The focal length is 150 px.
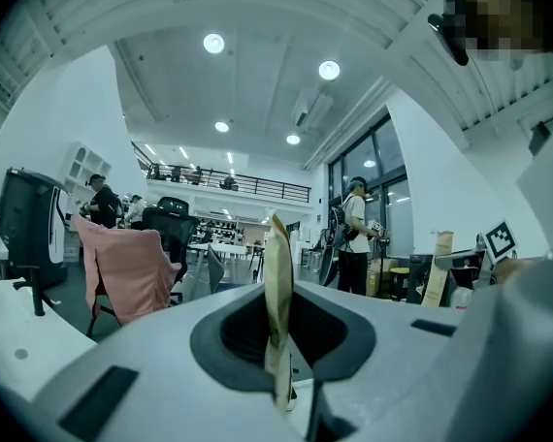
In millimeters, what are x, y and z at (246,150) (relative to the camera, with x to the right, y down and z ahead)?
(-1423, -3379, 6485)

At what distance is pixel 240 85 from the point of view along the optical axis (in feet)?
12.167

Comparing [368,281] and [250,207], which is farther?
[250,207]

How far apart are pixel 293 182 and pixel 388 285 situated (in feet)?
18.161

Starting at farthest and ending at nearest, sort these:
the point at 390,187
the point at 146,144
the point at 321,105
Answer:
1. the point at 146,144
2. the point at 321,105
3. the point at 390,187

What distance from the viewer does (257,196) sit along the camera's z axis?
6050 millimetres

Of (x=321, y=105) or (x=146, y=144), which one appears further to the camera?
(x=146, y=144)

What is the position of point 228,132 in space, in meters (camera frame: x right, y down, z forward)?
(-2.134, -3.928, 5.647)

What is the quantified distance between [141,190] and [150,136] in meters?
4.490

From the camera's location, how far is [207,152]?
610.9 centimetres

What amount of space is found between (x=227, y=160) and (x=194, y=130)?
2097 millimetres

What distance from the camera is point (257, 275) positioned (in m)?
3.180

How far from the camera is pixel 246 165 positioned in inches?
256.58

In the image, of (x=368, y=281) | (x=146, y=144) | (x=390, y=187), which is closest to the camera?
(x=368, y=281)

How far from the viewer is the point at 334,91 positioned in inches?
135.58

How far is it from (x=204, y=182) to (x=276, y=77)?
16.505ft

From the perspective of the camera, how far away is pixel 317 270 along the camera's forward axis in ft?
14.721

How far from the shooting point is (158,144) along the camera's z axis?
5598mm

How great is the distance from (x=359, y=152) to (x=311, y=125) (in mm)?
1942

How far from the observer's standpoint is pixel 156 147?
5.632 m

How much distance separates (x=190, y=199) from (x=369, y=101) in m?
7.072

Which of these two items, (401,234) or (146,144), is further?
(146,144)

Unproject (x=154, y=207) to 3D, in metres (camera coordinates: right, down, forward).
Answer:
(-1.048, -0.100, 1.039)
